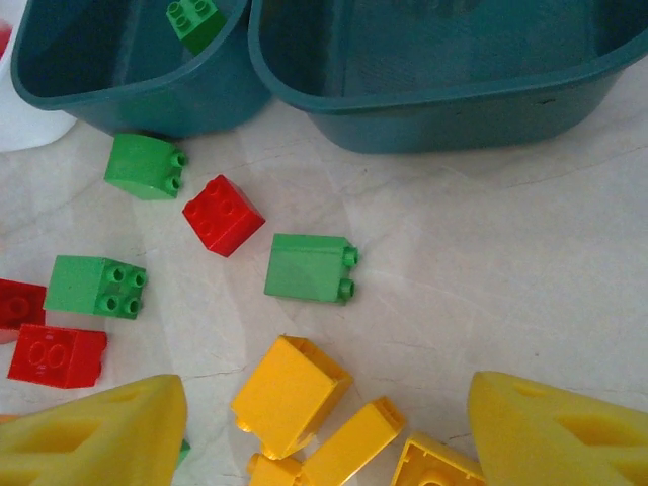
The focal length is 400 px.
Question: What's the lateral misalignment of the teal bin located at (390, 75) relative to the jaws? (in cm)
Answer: 3.7 cm right

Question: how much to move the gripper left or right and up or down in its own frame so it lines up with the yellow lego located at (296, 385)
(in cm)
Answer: 1.1 cm left and 5.1 cm down

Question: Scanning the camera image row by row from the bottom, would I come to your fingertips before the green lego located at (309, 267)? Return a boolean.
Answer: true

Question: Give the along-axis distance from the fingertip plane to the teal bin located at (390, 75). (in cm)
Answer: 17.2 cm

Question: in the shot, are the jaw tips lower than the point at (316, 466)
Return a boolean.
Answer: false

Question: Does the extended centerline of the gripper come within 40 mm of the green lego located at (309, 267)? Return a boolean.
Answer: true

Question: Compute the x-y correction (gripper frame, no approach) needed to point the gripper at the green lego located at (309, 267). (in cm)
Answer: 0.7 cm left and 2.2 cm down

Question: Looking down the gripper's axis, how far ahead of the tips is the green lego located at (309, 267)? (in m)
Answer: 0.099 m

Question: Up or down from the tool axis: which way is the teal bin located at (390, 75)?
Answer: up

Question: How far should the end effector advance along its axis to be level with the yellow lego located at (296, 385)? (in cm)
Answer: 5.2 cm

